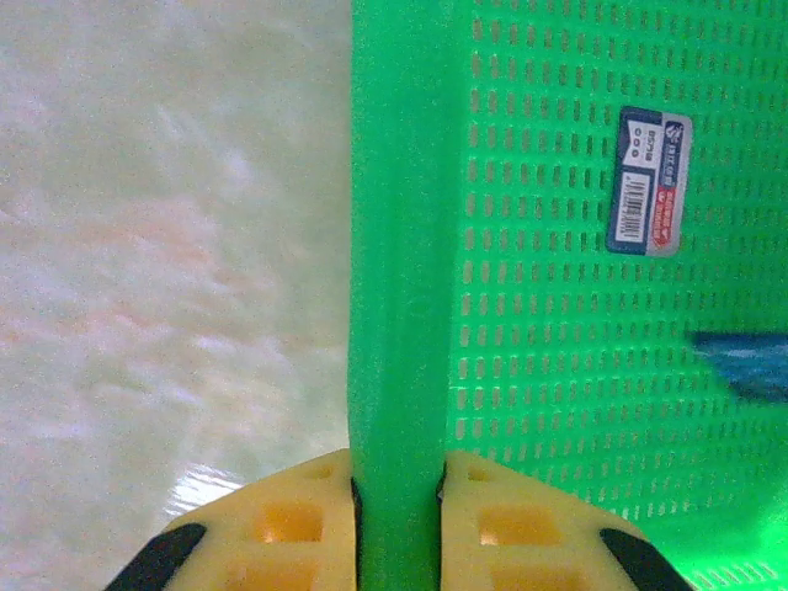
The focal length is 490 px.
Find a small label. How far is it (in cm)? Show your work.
Pixel: (653, 154)
Endpoints: (642, 253), (657, 113)
Size in pixels = √((657 − 642)² + (253 − 113)²) = 141 px
True size ≈ 5.2 cm
Distance = focal length × true size ÷ size in pixels = 490 × 5.2 ÷ 141 = 18.1 cm
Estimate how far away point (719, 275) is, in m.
0.192
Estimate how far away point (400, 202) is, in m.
0.063
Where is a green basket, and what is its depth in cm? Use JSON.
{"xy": [488, 101], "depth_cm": 16.1}
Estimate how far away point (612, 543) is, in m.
0.059
